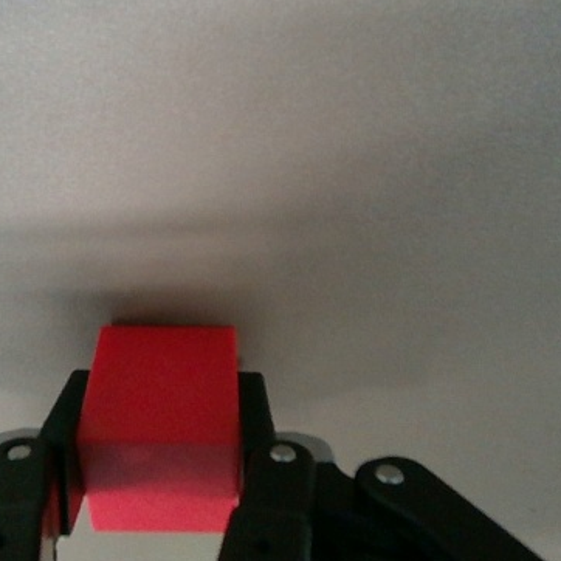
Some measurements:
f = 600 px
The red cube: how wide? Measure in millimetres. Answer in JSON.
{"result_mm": 33}
